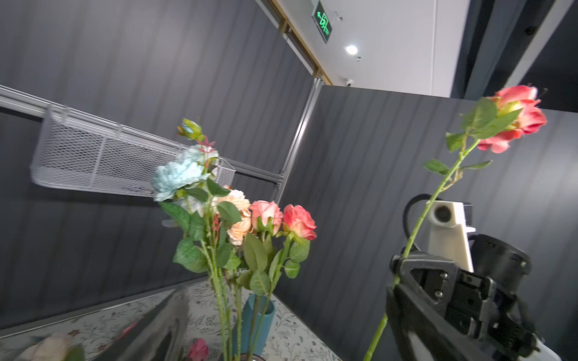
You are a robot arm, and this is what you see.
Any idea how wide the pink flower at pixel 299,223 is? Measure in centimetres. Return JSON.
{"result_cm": 6.2}

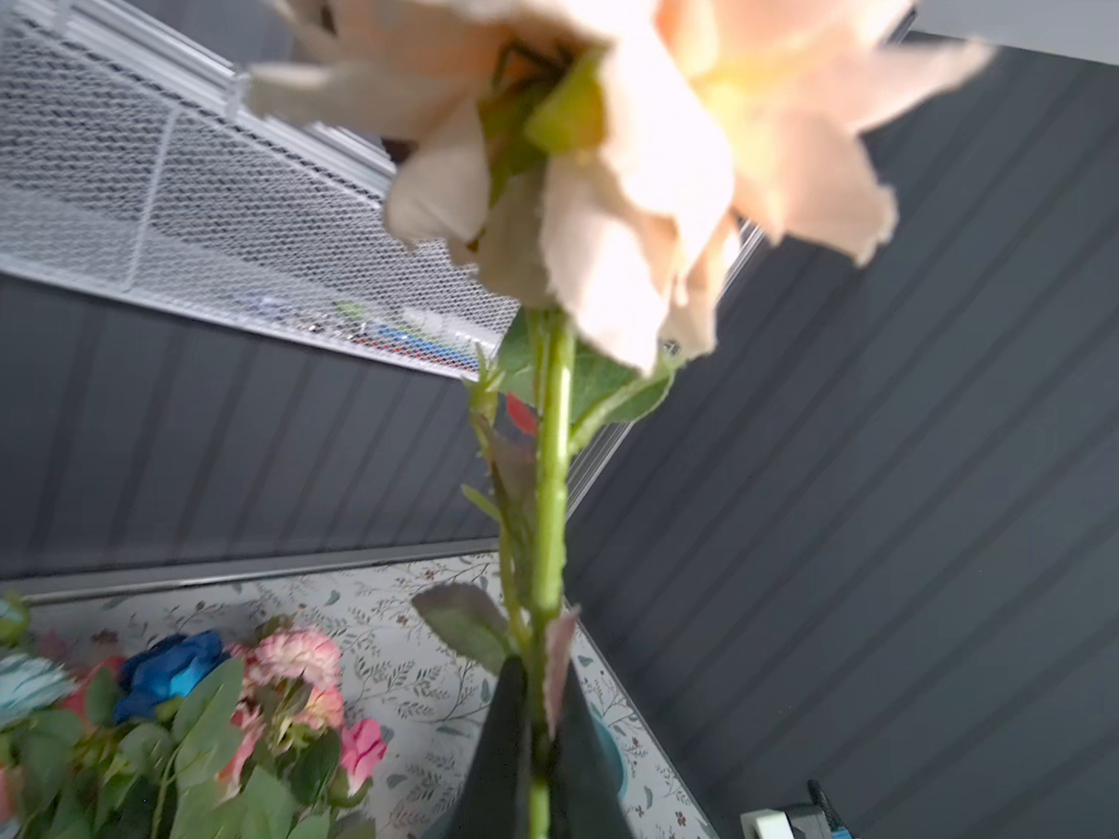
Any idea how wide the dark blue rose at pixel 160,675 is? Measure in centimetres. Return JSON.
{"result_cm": 3.7}

